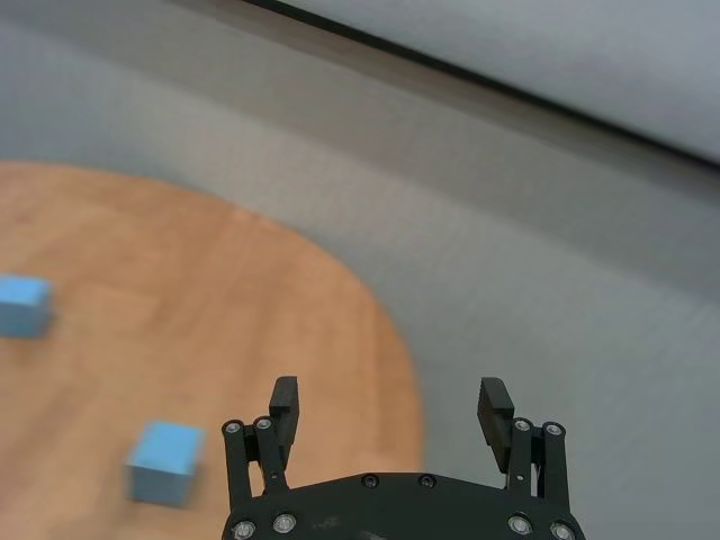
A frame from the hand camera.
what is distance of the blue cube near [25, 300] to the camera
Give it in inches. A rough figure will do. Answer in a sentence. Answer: Relative to the camera, the blue cube near [25, 300] sits at a depth of 12 in.
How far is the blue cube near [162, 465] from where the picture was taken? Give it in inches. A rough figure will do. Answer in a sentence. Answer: The distance from the camera to the blue cube near [162, 465] comes out to 9 in.
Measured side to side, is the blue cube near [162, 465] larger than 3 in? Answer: no
